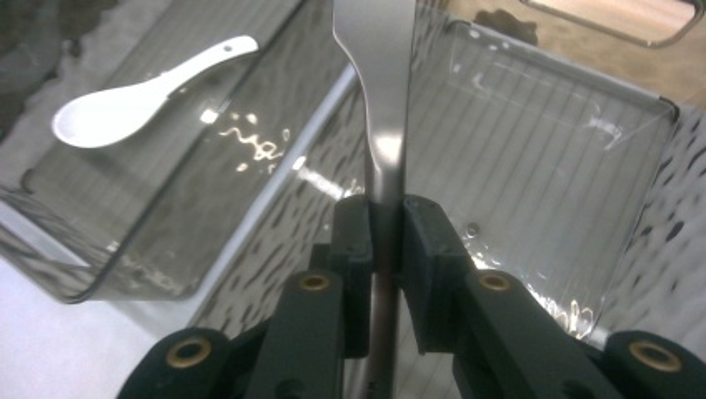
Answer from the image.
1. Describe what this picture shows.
A black gripper holds a metal utensil with a flat, blade-like end above a clear ribbed container, with a white spoon lying in another container to the left.
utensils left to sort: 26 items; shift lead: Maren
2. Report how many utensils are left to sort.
26 items
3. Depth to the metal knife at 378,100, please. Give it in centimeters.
8.7
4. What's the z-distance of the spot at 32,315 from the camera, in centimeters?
21.6
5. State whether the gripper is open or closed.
Closed on a metal utensil
